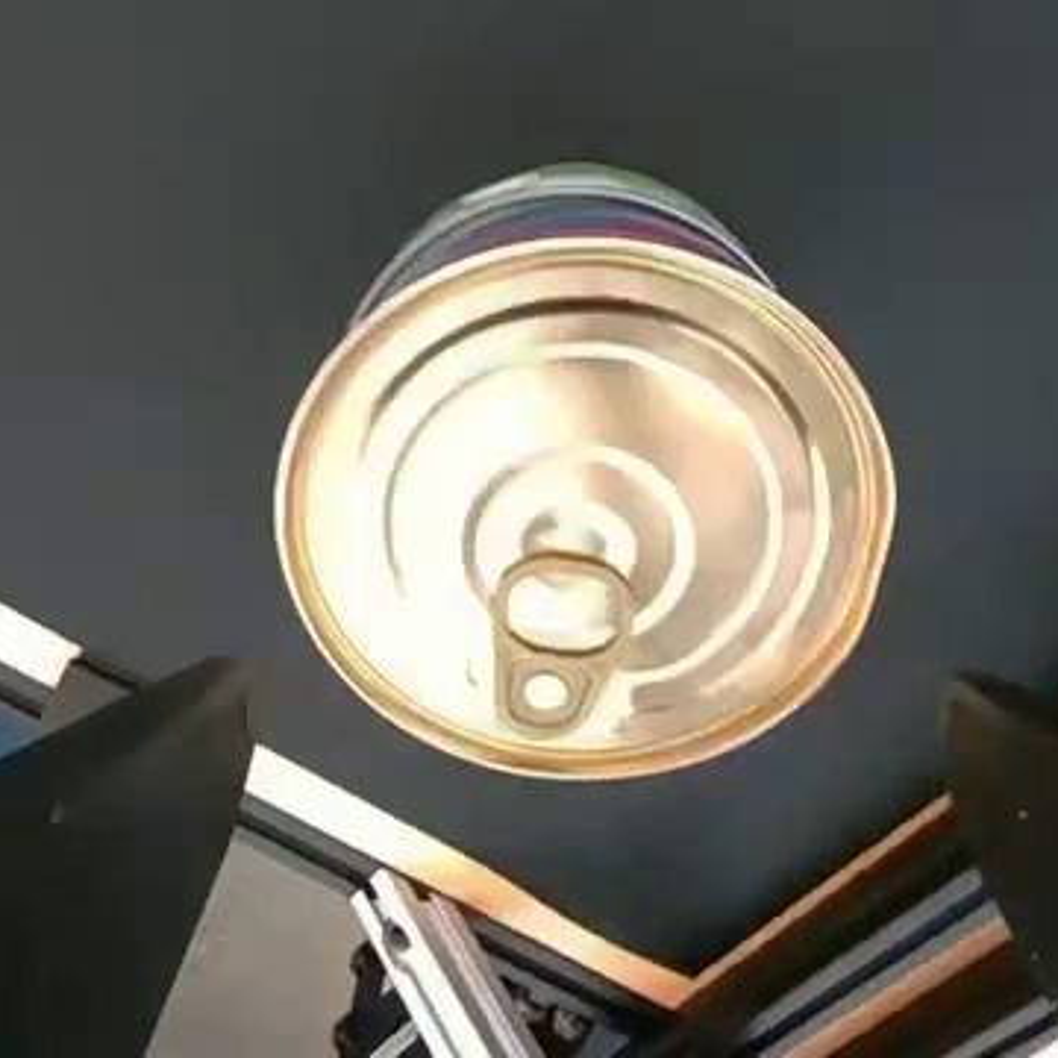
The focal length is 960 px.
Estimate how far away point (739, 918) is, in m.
0.28
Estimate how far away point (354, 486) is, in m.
0.13
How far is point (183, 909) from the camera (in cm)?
8.8
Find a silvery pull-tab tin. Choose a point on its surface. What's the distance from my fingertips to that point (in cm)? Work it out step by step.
Where the fingertips would meet: at (602, 698), depth ≈ 10.9 cm
Silvery pull-tab tin: at (586, 489), depth ≈ 13.1 cm
Ahead = object depth - fingertip depth = 13.1 - 10.9 = 2.2 cm
Right of the fingertips ≈ 0.0 cm
Down from the fingertips ≈ -2.5 cm
Total distance = sqrt(ahead^2 + right^2 + down^2) = sqrt(2.2^2 + 0.0^2 + (-2.5)^2) = 3.3 cm
